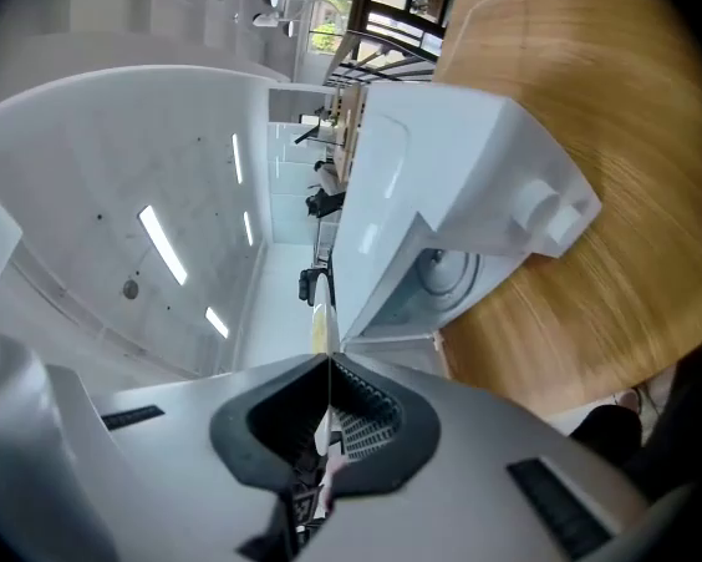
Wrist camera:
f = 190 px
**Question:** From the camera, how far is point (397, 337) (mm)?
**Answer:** The camera is 434 mm from point (397, 337).

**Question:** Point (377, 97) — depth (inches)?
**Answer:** Around 7.9 in.

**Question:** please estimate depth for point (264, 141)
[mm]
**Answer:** 3898 mm.

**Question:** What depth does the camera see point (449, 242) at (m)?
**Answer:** The camera is 0.183 m from point (449, 242).

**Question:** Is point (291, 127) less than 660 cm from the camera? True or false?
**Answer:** true

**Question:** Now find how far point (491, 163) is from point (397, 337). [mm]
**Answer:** They're about 403 mm apart.

